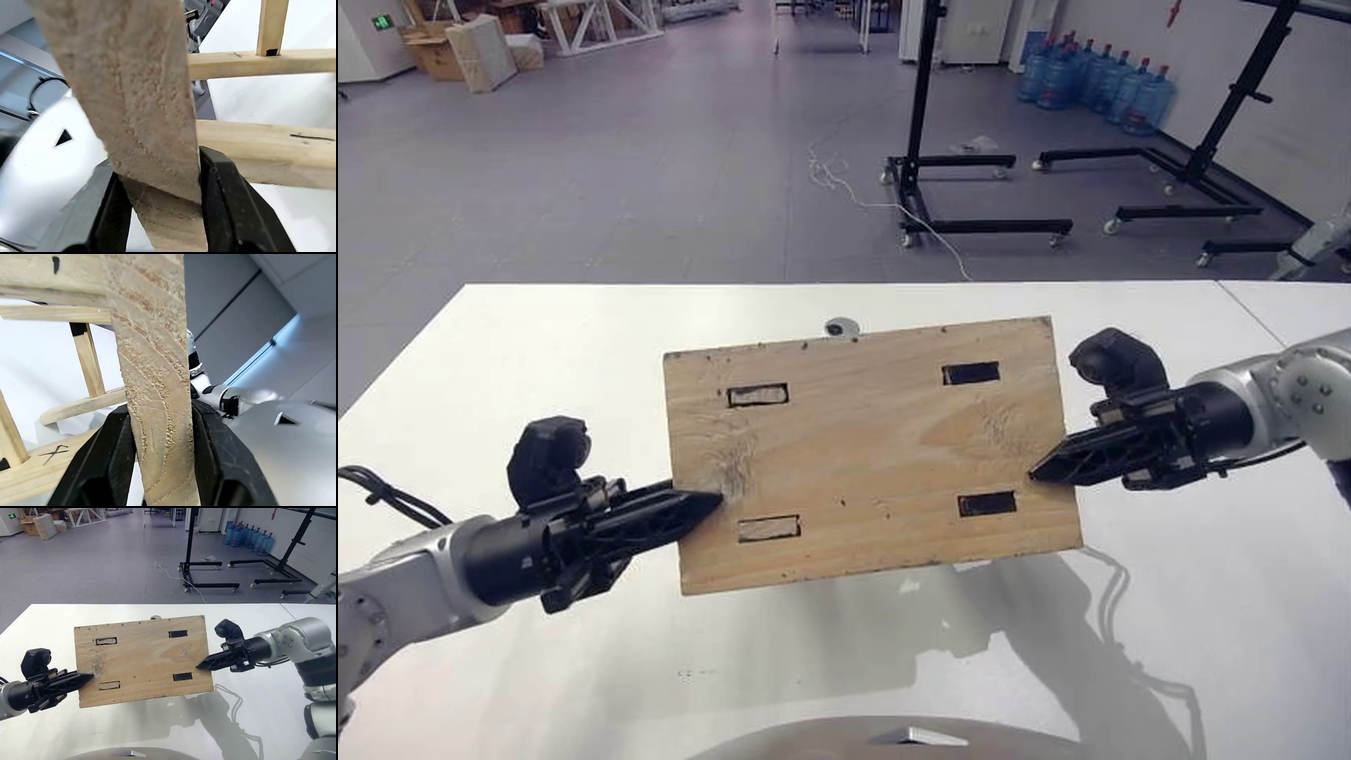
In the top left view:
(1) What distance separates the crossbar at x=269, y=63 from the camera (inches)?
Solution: 10.0
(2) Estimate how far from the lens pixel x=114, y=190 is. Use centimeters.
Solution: 6.2
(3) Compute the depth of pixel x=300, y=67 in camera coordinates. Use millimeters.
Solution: 254
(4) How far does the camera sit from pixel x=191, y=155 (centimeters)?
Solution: 6.6
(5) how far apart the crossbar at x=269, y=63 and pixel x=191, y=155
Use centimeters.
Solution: 23.7
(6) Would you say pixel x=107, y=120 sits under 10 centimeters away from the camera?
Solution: yes
